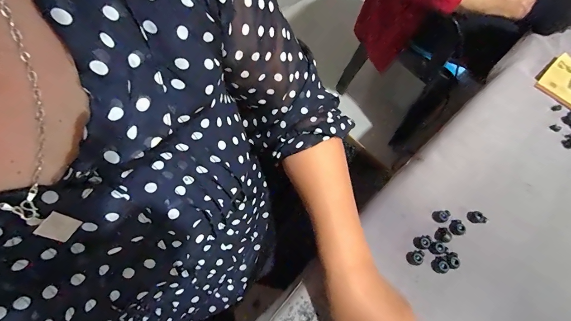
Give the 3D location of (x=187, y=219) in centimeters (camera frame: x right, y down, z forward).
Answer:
(-7.7, 4.7, 23.0)

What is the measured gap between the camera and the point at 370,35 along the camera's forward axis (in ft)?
2.992

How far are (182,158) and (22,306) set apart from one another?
0.129m

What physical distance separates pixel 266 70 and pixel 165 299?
0.832ft

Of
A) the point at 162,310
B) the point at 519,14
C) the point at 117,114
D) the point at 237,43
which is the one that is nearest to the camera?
the point at 117,114

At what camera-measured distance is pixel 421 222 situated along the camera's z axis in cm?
38.7

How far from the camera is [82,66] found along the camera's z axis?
0.151 meters

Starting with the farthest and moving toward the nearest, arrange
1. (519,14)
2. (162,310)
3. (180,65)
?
(519,14) > (162,310) > (180,65)

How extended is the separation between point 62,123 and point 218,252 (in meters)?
0.208

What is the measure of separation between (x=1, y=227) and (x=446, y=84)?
0.940 m

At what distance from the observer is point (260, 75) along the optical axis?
0.895ft

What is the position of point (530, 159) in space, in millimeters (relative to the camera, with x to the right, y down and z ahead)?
(375, -2, 447)

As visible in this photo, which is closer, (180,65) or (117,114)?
(117,114)

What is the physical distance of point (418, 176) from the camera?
42.5 centimetres

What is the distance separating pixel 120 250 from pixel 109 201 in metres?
0.037

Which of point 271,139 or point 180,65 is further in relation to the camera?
point 271,139

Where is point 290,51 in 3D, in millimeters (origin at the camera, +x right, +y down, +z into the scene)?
(5, -110, 293)

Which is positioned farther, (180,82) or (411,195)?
(411,195)

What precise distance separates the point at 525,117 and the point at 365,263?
0.406 meters

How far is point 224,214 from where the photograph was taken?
0.266 meters

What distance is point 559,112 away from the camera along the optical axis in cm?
49.1

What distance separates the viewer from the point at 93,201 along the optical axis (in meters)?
0.189

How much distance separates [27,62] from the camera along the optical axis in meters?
0.144
